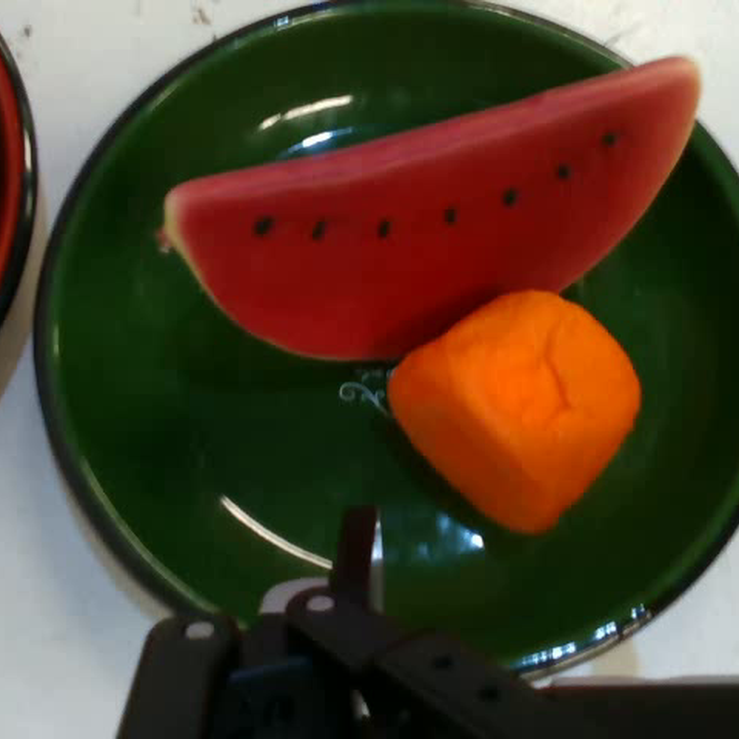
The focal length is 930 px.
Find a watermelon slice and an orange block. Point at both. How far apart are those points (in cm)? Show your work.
Watermelon slice: at (427, 230), depth ≈ 25.6 cm
Orange block: at (514, 407), depth ≈ 24.1 cm
Gap in the image plane ≈ 5.3 cm
Depth gap = 25.6 − 24.1 = 1.5 cm
Straight-line distance = √(gap in the image plane² + depth gap²) = √(5.3² + 1.5²) = 5.5 cm
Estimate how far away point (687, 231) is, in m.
0.316
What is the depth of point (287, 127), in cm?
32.9
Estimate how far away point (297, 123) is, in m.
0.330
